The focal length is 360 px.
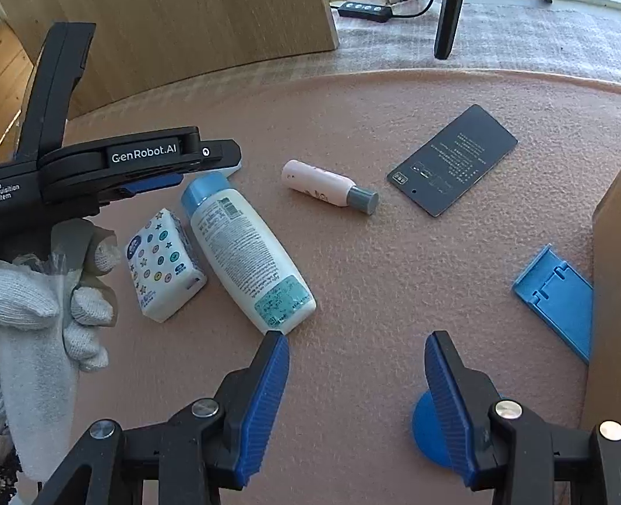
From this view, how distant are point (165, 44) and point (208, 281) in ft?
1.03

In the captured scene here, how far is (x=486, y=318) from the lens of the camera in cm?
17.8

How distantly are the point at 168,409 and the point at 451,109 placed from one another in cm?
30.0

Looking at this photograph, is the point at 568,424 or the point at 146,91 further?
the point at 146,91

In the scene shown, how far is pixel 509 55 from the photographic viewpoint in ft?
0.83

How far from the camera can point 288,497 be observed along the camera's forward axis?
17.3cm

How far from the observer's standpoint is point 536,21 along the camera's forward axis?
0.858 feet

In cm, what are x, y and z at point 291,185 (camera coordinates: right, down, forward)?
(-1.4, -4.7, 24.9)

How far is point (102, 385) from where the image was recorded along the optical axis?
25.2cm

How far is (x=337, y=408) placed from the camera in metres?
0.19

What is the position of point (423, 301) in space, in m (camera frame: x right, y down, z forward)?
(0.063, 0.028, 0.195)

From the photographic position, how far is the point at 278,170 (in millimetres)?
274

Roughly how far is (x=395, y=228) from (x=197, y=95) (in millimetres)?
288

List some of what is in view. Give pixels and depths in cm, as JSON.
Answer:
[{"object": "cardboard box", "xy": [616, 263], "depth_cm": 12.3}]

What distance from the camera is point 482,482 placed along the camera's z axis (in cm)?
5.9

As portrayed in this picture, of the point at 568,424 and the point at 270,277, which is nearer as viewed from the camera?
the point at 568,424

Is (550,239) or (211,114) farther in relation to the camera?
(211,114)

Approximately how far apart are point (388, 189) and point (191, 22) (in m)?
0.31
